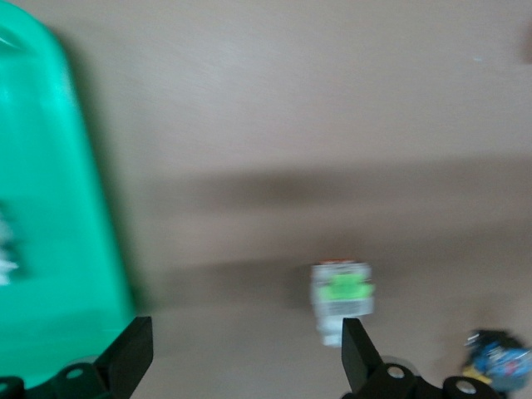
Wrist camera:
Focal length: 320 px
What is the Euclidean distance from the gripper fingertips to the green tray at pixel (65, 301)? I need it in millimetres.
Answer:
about 181 millimetres
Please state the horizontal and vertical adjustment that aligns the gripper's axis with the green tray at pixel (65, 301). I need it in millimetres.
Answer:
154 millimetres left, then 25 millimetres down
